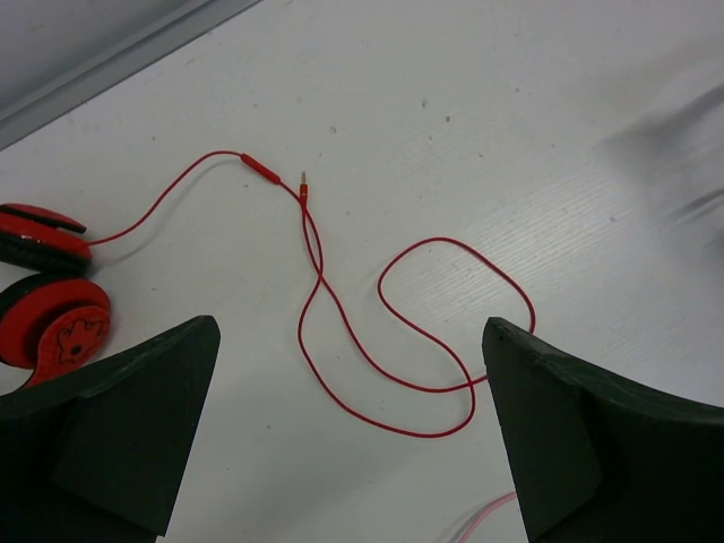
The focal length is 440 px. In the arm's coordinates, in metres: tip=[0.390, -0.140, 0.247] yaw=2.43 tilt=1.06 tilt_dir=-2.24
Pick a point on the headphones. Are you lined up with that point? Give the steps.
Headphones: at (53, 311)
Going straight down, the gripper lands at: (382, 343)
Offset right in the picture ≈ -0.254 m
Offset up in the picture ≈ 0.023 m
Picture right, in the arm's axes = (cos(yaw), sin(yaw)) = (cos(2.43), sin(2.43)) = (-0.757, 0.653)
Picture up, in the arm's axes = (-sin(yaw), cos(yaw)) = (-0.653, -0.757)
Move = offset right · picture right + offset up · picture up = -0.254 · (-0.757, 0.653) + 0.023 · (-0.653, -0.757) = (0.177, -0.183) m
Target = tip + move = (0.390, -0.140) + (0.177, -0.183) = (0.567, -0.323) m
Distance to move = √(0.177² + (-0.183)²) = 0.255 m
Lined up (within 0.02 m)? 0.255 ≥ 0.02, so no
